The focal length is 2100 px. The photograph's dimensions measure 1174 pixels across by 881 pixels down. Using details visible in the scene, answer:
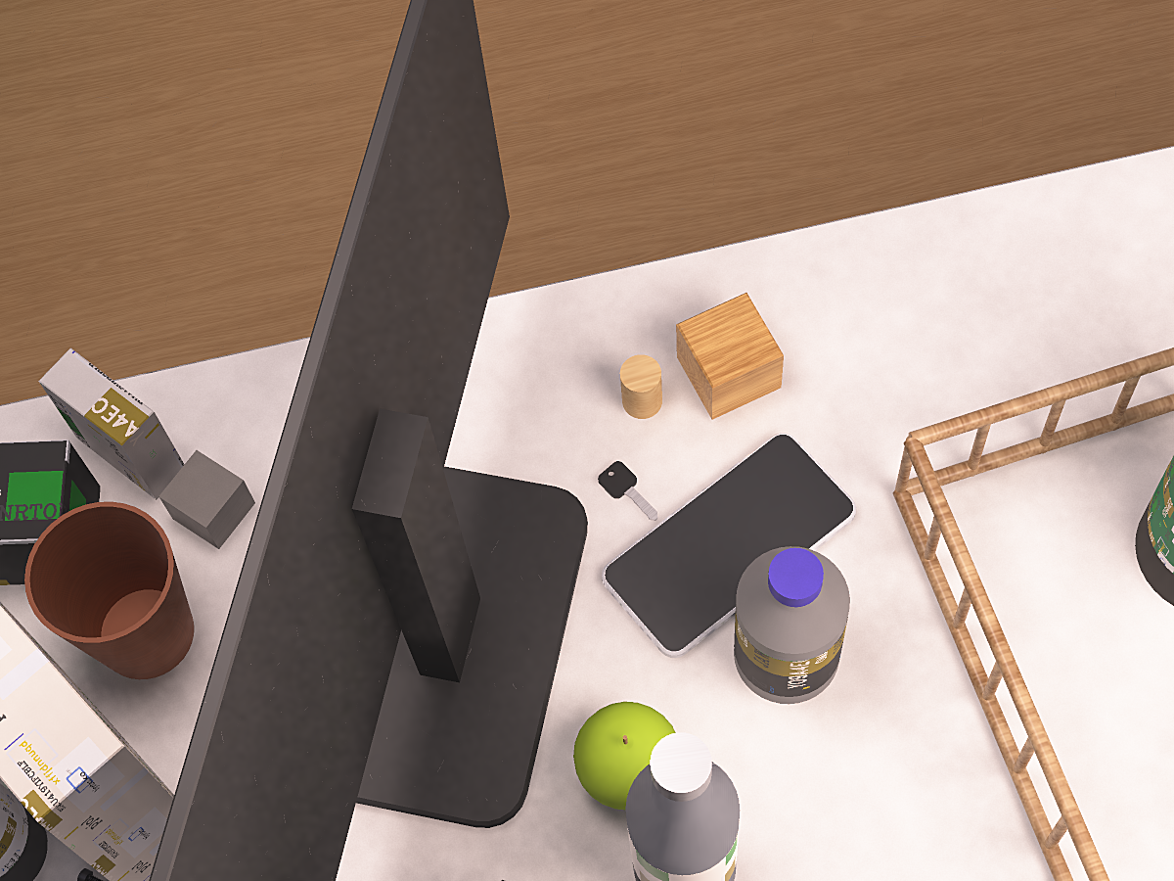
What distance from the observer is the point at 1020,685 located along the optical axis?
46.03 inches

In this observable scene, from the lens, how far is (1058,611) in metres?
1.279

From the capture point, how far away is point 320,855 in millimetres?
1098

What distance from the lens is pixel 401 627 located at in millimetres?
1191

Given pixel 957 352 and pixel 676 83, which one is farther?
pixel 676 83

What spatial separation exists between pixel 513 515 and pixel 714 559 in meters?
0.129

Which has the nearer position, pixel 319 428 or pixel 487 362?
pixel 319 428

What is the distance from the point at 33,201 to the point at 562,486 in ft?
4.451

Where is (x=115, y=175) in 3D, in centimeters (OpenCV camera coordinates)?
(-56.0, -31.5, 249.2)

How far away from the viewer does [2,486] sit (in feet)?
4.152

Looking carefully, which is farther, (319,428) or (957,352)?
(957,352)

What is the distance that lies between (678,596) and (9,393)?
4.317ft

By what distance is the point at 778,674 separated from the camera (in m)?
1.214

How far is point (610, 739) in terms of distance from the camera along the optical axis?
120.2cm

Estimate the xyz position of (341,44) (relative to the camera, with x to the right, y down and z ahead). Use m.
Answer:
(-0.298, -0.482, 2.551)

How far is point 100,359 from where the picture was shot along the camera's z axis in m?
2.394

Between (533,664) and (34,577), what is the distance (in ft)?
0.979
